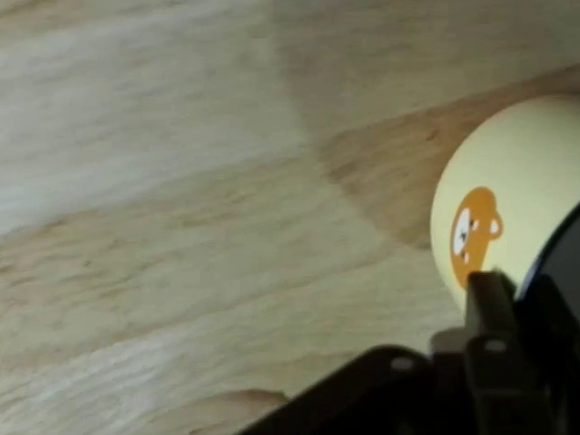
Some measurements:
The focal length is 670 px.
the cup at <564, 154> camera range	7 in
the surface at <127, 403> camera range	10 in
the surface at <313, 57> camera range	8 in
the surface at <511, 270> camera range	6 in
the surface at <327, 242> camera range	9 in
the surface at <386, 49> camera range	8 in
